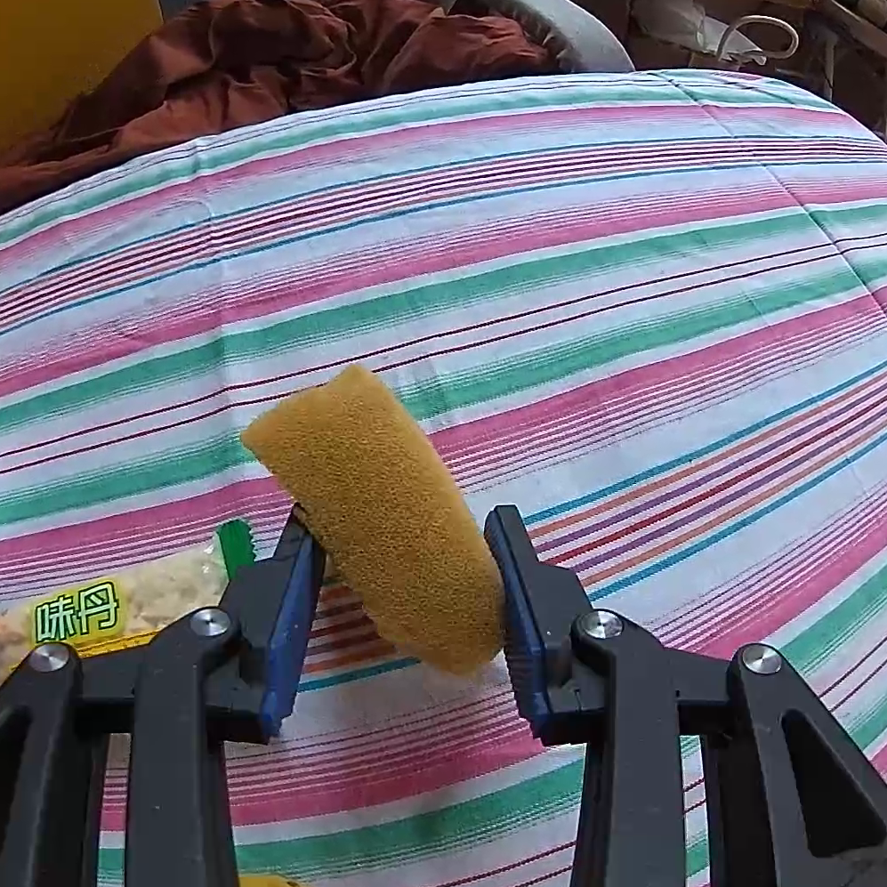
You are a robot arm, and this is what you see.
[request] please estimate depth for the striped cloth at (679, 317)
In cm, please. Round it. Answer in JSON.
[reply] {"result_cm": 21}
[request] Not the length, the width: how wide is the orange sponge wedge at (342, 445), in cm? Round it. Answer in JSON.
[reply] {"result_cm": 3}
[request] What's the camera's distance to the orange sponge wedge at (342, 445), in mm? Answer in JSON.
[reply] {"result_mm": 112}
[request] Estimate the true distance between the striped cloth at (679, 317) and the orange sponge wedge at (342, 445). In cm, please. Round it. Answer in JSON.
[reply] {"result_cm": 17}
